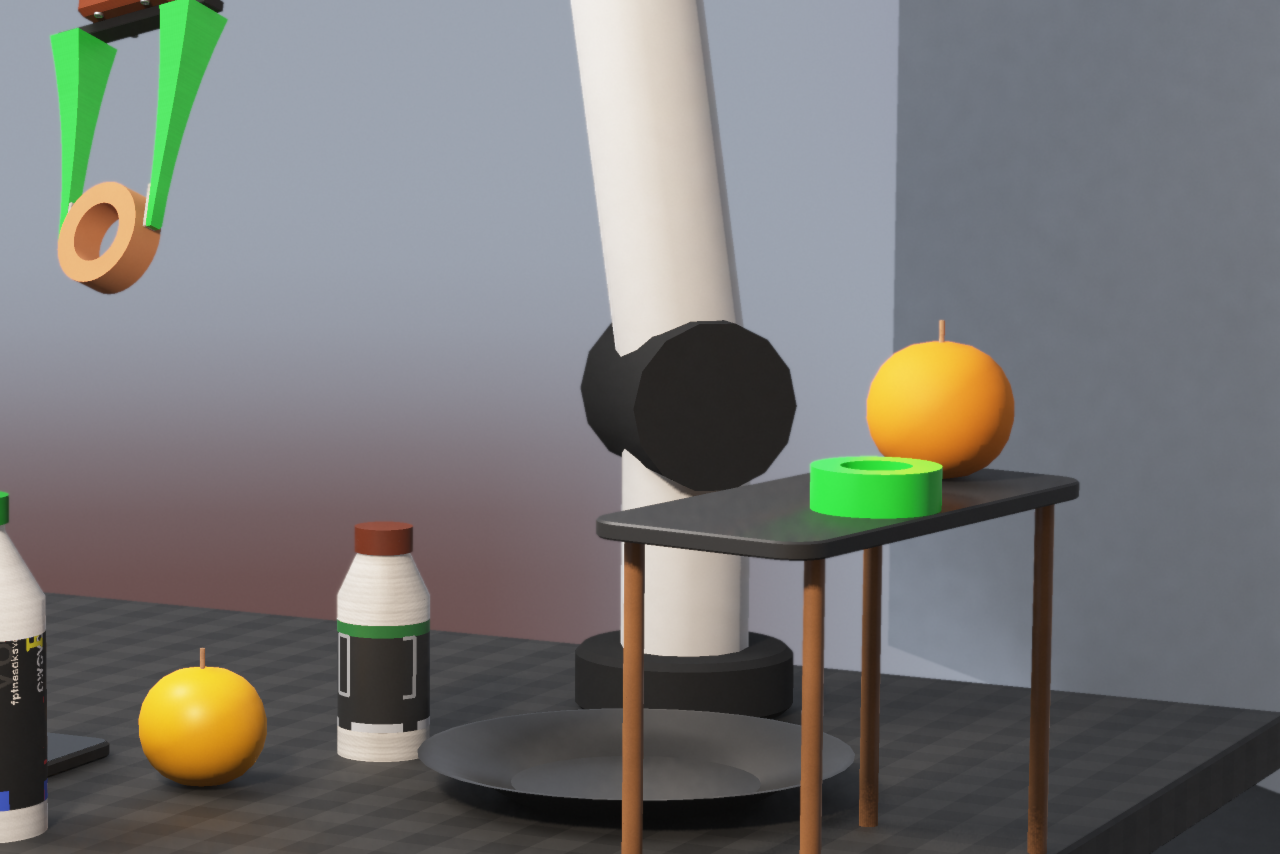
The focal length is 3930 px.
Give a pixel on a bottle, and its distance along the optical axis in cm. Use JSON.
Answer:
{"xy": [383, 648], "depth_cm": 200.4}

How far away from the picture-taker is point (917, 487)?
1696mm

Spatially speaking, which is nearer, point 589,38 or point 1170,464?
point 589,38

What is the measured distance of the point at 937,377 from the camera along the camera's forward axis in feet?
5.855

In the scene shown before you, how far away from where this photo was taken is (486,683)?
2.220 meters

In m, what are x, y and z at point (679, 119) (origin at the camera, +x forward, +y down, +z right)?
(2.079, -0.163, 0.021)

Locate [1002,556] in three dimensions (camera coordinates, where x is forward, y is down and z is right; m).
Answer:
(6.749, 0.222, 0.623)

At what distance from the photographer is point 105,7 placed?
2068 millimetres

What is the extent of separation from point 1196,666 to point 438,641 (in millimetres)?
3963

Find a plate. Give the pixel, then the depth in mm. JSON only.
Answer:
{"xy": [589, 760], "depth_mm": 2000}

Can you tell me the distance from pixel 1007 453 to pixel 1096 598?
372 millimetres

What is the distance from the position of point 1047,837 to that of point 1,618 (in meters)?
0.501

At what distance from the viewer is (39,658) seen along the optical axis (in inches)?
72.28

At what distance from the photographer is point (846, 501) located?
1.695m

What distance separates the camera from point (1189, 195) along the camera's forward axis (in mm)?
6135

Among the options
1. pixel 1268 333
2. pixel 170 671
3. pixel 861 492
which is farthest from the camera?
pixel 1268 333

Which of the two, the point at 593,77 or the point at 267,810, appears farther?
the point at 593,77

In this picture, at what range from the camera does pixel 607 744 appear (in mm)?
2021

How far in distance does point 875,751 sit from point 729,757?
0.473ft
